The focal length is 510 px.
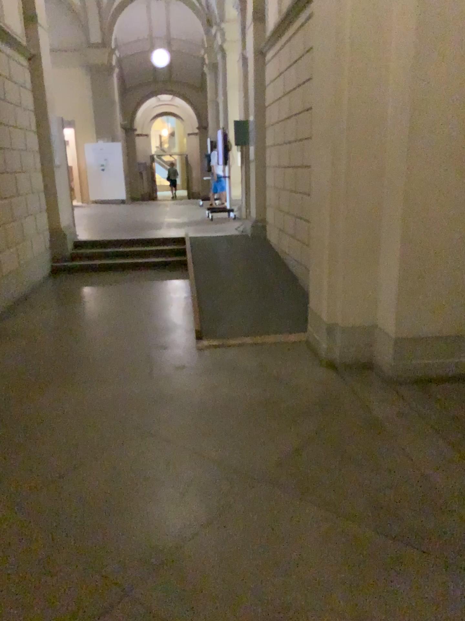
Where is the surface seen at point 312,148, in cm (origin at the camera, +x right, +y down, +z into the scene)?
(62, -119, 393)

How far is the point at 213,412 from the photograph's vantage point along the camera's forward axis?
10.4 ft

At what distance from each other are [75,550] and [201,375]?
180 centimetres

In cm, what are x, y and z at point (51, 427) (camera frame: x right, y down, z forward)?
(-108, 74, 306)

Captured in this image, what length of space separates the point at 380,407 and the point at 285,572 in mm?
1488

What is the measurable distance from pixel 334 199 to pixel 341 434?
165cm

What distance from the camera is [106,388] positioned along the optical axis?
3.58 metres

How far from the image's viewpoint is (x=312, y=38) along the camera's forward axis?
375 cm

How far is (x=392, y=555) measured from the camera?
78.1 inches

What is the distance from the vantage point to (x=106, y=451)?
277 centimetres

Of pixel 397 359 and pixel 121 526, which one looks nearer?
pixel 121 526

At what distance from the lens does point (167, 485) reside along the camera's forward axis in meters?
2.46

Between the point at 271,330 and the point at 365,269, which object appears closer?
the point at 365,269

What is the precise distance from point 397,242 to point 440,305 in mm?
507

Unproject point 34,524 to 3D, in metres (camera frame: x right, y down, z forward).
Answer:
(-0.86, 0.95, 2.22)

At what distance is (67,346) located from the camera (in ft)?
14.4

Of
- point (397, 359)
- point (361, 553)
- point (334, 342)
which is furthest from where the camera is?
point (334, 342)

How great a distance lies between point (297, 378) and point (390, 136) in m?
1.74

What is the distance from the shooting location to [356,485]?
2424 mm

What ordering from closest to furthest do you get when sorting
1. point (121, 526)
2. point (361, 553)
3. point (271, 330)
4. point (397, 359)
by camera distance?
1. point (361, 553)
2. point (121, 526)
3. point (397, 359)
4. point (271, 330)

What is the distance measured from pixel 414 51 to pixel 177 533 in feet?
9.77

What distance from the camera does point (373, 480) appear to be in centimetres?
245

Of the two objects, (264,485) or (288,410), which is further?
(288,410)
